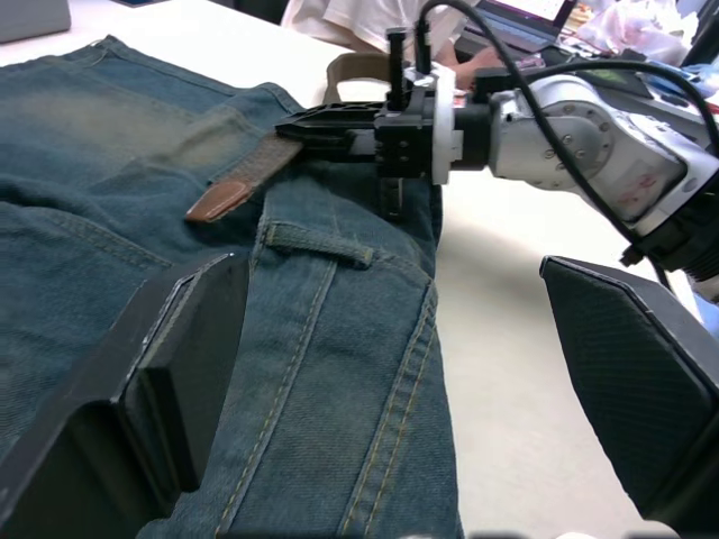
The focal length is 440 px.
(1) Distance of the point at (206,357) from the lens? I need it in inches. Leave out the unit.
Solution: 2.9
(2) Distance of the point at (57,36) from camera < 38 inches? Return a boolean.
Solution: true
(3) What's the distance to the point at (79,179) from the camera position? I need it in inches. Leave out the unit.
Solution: 10.3
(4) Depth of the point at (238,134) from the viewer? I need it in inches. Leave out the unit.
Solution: 14.0
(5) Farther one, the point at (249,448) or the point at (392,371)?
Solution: point at (392,371)
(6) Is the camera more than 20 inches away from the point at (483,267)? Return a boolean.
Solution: false
